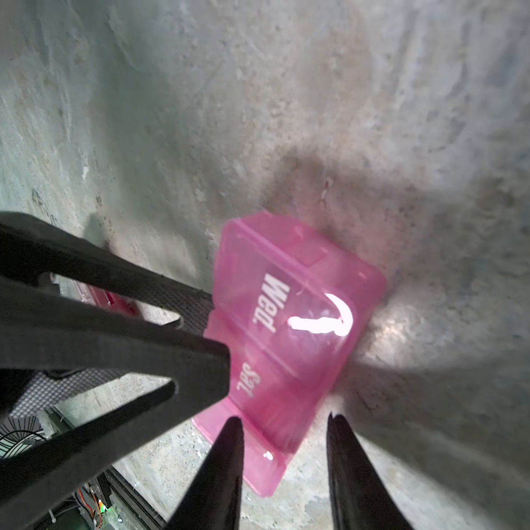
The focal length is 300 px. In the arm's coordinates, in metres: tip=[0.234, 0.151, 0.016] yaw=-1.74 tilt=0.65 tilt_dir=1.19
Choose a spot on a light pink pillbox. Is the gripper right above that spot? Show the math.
Light pink pillbox: at (297, 321)
Where the gripper would land: (278, 432)
Offset right in the image ≈ 0.008 m
Offset up in the image ≈ 0.042 m
Image right, in the arm's axes = (cos(yaw), sin(yaw)) = (cos(-1.74), sin(-1.74)) = (-0.168, -0.986)
Image up, in the arm's axes = (-sin(yaw), cos(yaw)) = (0.986, -0.168)
Move = offset right × image right + offset up × image up = 0.008 × (-0.168, -0.986) + 0.042 × (0.986, -0.168) = (0.040, -0.015) m
Goal = tip + move = (0.234, 0.151) + (0.040, -0.015) = (0.274, 0.136) m
Distance to move = √(0.040² + (-0.015)²) = 0.043 m
Lined up (within 0.02 m)? 0.043 ≥ 0.02, so no
